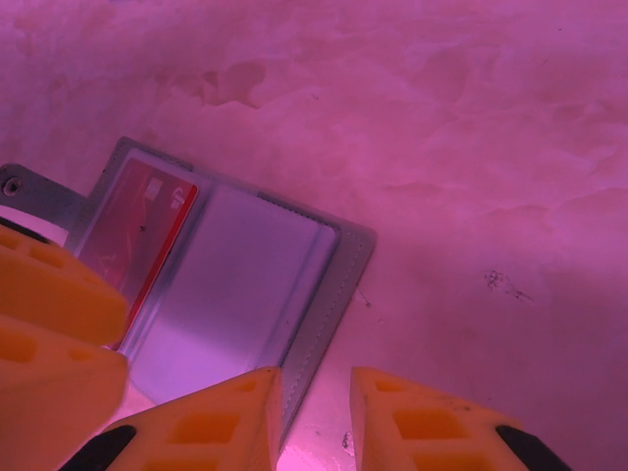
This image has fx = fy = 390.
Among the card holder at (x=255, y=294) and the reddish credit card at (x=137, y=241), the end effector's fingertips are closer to the card holder.
